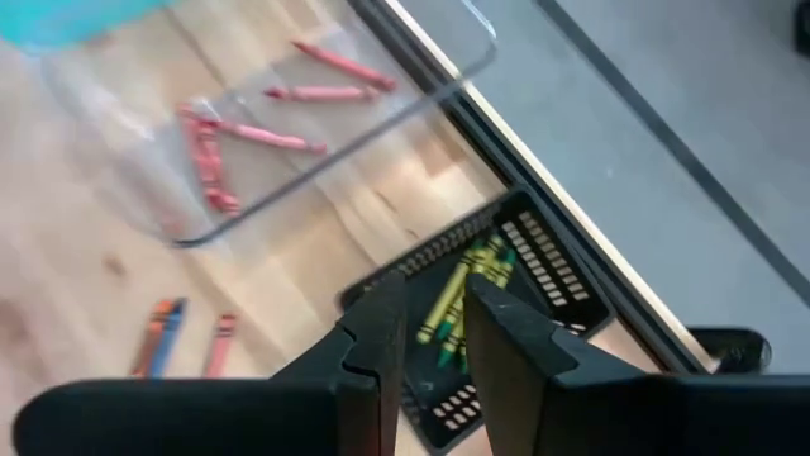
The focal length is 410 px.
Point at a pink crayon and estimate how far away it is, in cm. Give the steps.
Position in the image: (299, 94)
Opposite edges: (265, 93), (379, 93)
Apparent span = 379 − 265 = 114 px
Real span ≈ 9.4 cm
Distance = focal length × real span ÷ apparent span = 410 × 9.4 ÷ 114 = 33.8 cm
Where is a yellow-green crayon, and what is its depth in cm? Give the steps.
Position in the image: (453, 285)
Opposite edges: (420, 343), (479, 241)
Apparent span = √((479 − 420)² + (343 − 241)²) = 118 px
Real span ≈ 9.0 cm
Distance = focal length × real span ÷ apparent span = 410 × 9.0 ÷ 118 = 31.3 cm
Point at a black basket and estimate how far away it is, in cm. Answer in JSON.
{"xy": [552, 280], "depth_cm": 30.9}
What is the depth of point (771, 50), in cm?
162.8
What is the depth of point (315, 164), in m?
0.328
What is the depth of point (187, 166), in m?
0.313
